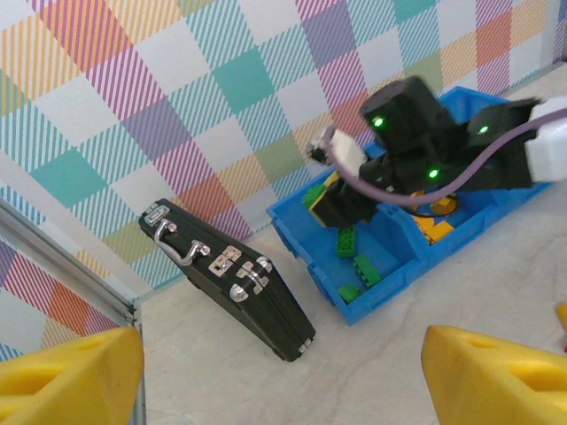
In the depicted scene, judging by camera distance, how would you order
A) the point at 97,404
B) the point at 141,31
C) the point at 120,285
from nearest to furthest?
the point at 97,404, the point at 141,31, the point at 120,285

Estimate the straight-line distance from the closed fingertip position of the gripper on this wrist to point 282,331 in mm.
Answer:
398

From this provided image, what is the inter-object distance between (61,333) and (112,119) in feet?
1.23

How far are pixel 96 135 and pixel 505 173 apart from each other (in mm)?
584

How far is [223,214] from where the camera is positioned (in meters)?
0.75

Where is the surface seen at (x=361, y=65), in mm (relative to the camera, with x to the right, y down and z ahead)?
(160, -288, 670)

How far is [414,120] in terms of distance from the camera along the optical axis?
1.139 ft

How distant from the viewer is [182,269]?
24.73 inches

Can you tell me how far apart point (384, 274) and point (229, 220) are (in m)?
0.35

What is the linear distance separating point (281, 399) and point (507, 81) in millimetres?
855

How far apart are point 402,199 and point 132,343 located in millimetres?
331

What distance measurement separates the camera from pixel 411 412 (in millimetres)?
437

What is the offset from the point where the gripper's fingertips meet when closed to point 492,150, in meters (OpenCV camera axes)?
(0.190, -0.091, 0.215)

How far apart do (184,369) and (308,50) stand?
60.5 cm

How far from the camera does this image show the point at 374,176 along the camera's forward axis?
421mm

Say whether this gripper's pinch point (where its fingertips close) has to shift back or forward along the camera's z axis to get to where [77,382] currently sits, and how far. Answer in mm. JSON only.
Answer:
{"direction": "back", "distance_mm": 28}

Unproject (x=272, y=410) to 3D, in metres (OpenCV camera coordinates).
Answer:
(-0.009, 0.286, 0.501)

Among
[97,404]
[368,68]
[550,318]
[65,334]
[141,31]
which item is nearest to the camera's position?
[97,404]

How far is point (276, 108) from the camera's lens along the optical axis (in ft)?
2.17

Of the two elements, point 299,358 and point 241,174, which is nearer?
point 299,358

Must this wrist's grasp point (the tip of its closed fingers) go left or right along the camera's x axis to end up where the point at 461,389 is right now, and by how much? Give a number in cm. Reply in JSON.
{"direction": "right", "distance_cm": 3.9}

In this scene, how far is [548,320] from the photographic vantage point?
1.476ft

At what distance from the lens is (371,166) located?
42.9 cm

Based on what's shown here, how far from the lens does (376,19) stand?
633 mm

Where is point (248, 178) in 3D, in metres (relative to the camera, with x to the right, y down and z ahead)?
(-0.063, -0.073, 0.725)

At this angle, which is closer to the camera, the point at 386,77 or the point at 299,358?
the point at 299,358

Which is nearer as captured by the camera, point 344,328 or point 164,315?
point 344,328
